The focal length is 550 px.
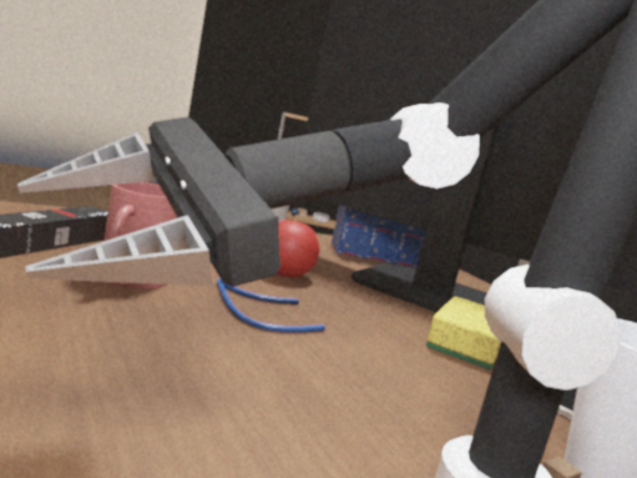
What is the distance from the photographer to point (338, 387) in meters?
0.462

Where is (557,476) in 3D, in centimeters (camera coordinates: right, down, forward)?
(16.2, 16.0, 37.0)

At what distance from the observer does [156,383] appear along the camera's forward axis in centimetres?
40.6

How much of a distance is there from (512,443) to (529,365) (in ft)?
0.175

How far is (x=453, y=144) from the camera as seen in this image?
351 mm

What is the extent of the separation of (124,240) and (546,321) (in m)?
0.213

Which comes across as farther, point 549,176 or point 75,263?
point 549,176

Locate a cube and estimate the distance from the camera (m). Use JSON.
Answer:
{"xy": [562, 476], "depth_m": 0.367}

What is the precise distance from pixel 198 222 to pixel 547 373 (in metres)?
0.196

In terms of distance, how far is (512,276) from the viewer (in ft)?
1.063

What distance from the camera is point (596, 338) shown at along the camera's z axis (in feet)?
0.931

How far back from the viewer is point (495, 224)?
764mm

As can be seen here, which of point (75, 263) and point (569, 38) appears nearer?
point (75, 263)

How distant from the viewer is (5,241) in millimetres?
587

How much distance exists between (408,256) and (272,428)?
0.630 metres

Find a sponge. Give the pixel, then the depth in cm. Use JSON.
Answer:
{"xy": [464, 333], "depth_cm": 57.9}

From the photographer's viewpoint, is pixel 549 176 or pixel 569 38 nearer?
pixel 569 38

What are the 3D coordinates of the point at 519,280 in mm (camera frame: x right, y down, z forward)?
(115, 24, 316)

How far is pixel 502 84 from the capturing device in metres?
0.325
